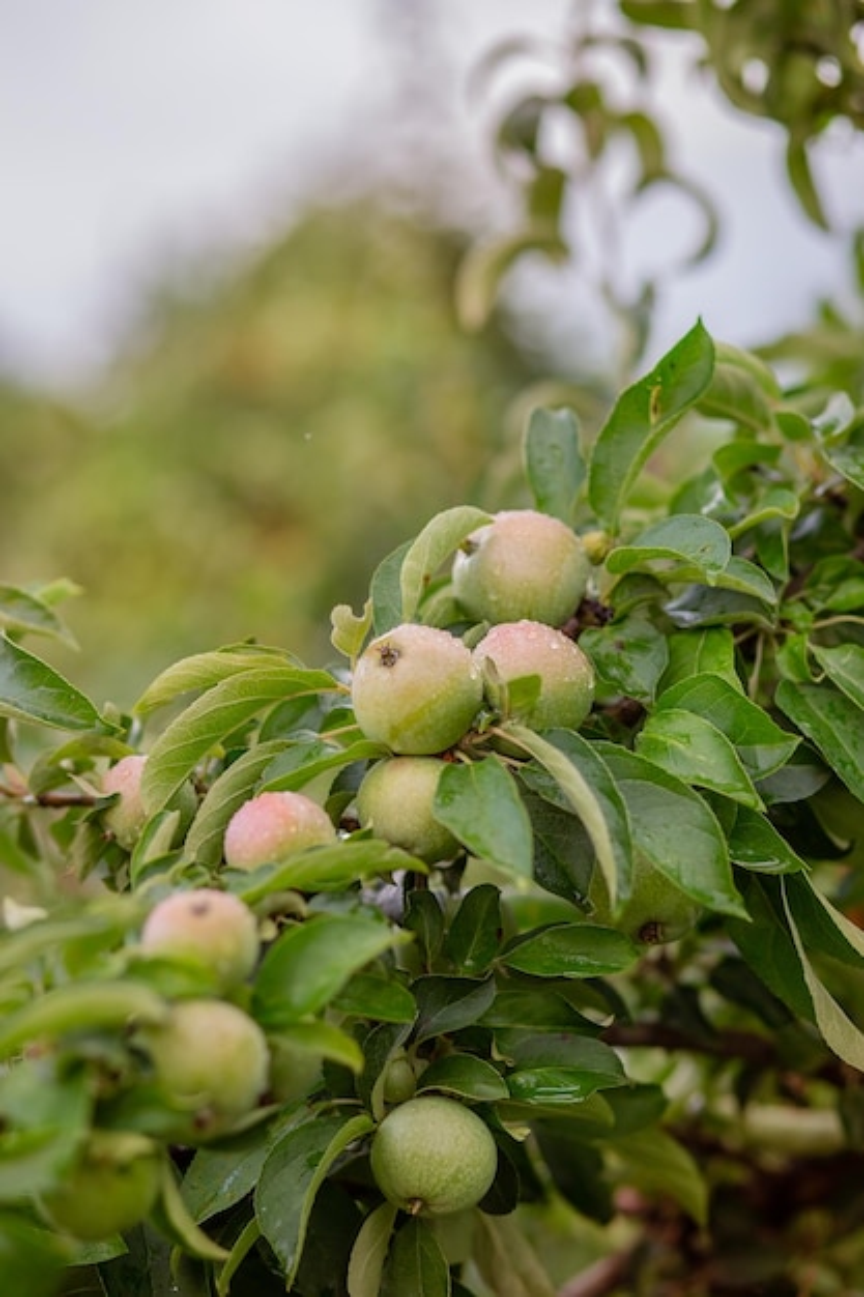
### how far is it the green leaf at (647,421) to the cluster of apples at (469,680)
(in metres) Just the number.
0.162

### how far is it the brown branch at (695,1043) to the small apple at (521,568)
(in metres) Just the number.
0.282

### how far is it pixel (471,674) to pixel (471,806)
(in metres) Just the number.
0.062

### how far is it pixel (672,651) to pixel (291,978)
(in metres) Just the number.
0.239

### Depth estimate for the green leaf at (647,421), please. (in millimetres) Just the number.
835

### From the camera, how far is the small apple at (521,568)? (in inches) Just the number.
31.6

